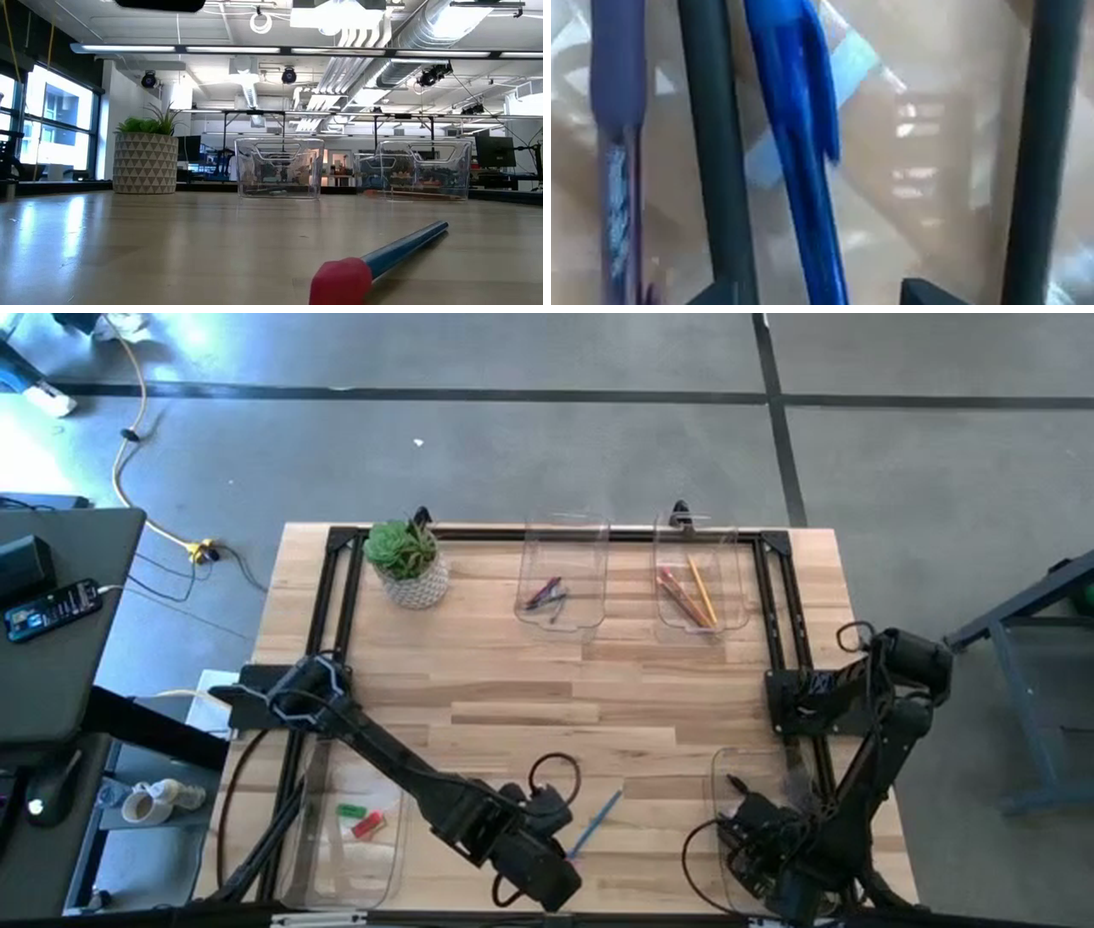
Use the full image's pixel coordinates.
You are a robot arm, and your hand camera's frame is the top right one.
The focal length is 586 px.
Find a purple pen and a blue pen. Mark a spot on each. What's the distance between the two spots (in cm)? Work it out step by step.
Purple pen: pixel (616, 114), depth: about 12.2 cm
Blue pen: pixel (796, 114), depth: about 12.4 cm
Gap across the image: about 3.8 cm
Depth gap = 12.4 - 12.2 = 0.2 cm
Total distance = sqrt(gap across the image^2 + depth gap^2) = sqrt(3.8^2 + 0.2^2) = 3.8 cm
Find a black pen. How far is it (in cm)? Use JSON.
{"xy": [712, 149], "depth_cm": 12.4}
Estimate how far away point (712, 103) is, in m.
0.121
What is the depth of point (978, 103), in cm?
13.4
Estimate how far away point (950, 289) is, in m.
0.148
